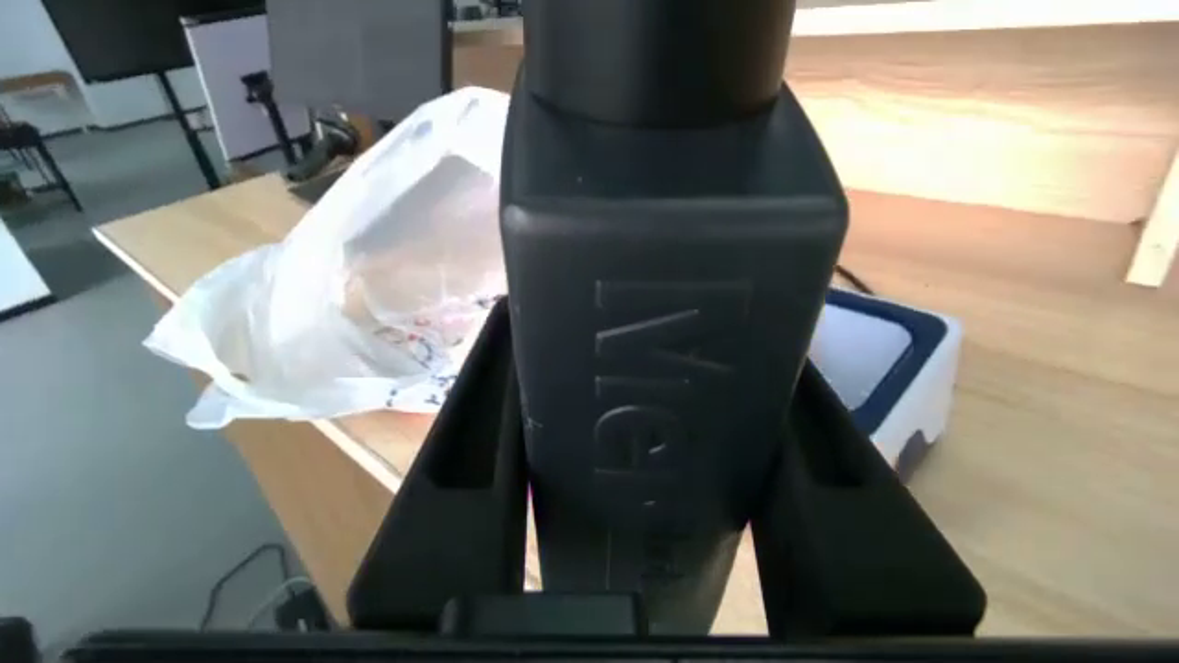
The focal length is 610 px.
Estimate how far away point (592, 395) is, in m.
0.07
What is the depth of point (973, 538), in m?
0.25
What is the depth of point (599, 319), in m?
0.06
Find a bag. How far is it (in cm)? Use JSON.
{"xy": [325, 328], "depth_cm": 44.1}
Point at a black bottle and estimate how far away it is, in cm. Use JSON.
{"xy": [673, 214], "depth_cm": 5.5}
